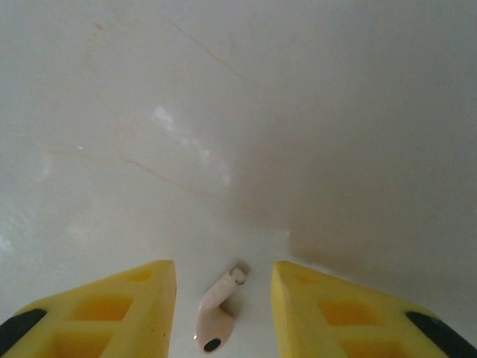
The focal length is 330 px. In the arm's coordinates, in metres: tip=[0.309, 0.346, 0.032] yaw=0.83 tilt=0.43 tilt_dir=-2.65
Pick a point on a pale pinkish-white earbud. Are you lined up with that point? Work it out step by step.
Pale pinkish-white earbud: pixel (216, 314)
Spot straight below the gripper: (240, 249)
Error right in the picture: about -0.008 m
Error up in the picture: about -0.027 m
Picture right, in the arm's axes = (cos(yaw), sin(yaw)) = (cos(0.83), sin(0.83)) = (0.675, 0.738)
Picture up, in the arm's axes = (-sin(yaw), cos(yaw)) = (-0.738, 0.675)
Move = error right * picture right + error up * picture up = -0.008 * (0.675, 0.738) + (-0.027) * (-0.738, 0.675) = (0.015, -0.024) m
Goal = tip + move = (0.309, 0.346) + (0.015, -0.024) = (0.324, 0.322) m
Length of the move = sqrt(0.015^2 + (-0.024)^2) = 0.028 m
Lined up (within 0.02 m)? 0.028 >= 0.02, so no
